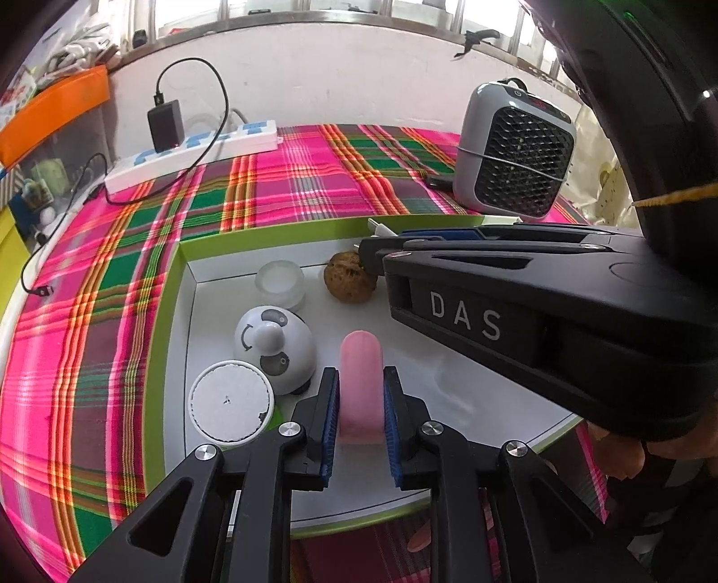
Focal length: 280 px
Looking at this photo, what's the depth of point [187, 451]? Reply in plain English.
From the lens, point [187, 451] is about 9.5 cm away.
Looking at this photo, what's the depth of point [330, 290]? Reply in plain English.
From the lens, point [330, 290] is about 15.1 cm away.
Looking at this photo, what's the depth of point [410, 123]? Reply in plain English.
From the lens, point [410, 123] is about 44.0 cm away.
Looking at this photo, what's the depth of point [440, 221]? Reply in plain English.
From the lens, point [440, 221] is about 16.9 cm away.
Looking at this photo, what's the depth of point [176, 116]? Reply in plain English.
From the lens, point [176, 116] is about 23.5 cm away.
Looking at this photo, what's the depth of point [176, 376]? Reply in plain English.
From the lens, point [176, 376] is about 10.9 cm away.
